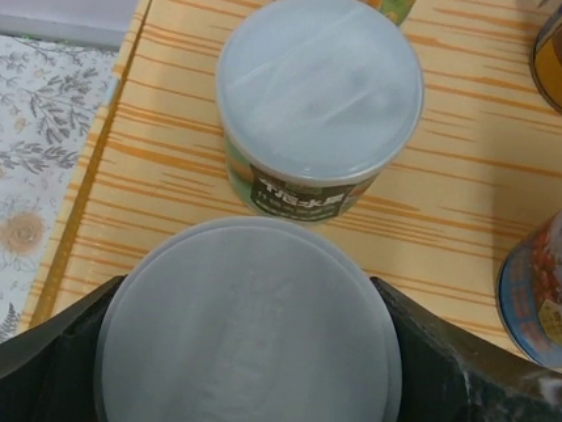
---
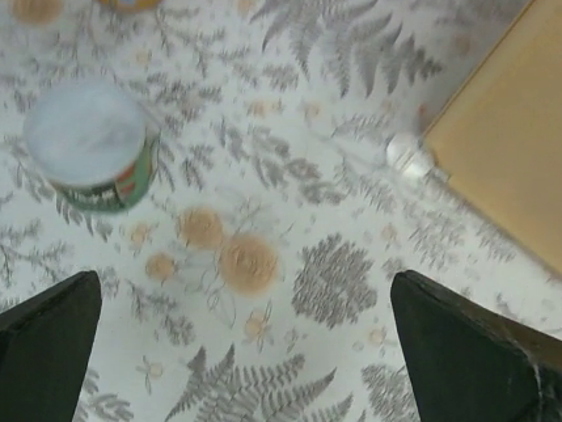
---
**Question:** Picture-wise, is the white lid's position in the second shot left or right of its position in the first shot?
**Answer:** left

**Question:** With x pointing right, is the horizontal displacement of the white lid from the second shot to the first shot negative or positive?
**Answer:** positive

